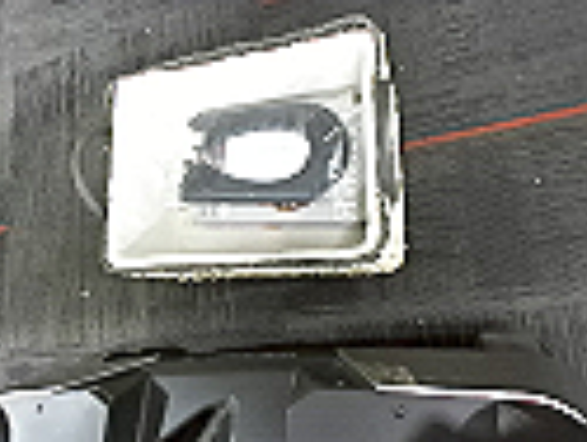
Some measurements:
**Question:** Could you estimate how far the surface at <133, 129> is from the camera? [millimetres]
**Answer:** 607 mm.

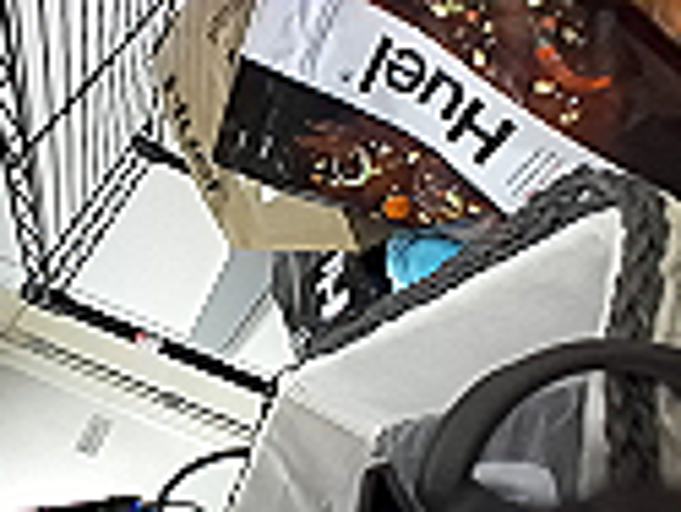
**Question:** Could you estimate how far the surface at <133, 280> is from the camera? [millimetres]
**Answer:** 1395 mm.

